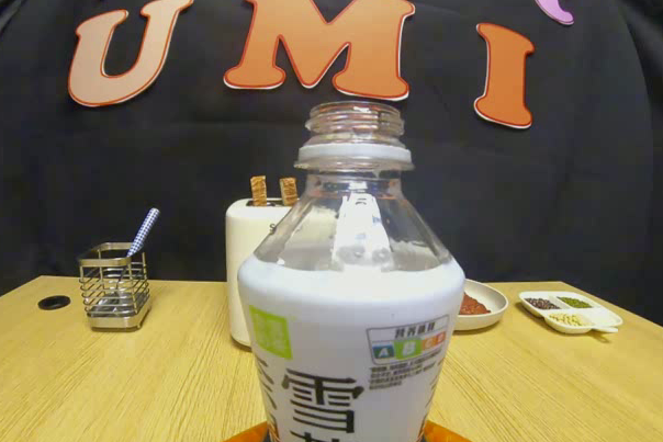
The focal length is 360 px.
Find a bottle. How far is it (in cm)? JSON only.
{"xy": [354, 275], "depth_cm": 7.6}
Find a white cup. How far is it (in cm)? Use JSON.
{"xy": [251, 221], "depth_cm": 31.4}
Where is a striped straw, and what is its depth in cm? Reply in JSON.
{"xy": [134, 248], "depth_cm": 40.5}
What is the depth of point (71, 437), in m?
0.18
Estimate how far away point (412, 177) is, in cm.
67.0
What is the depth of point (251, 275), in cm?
8.2
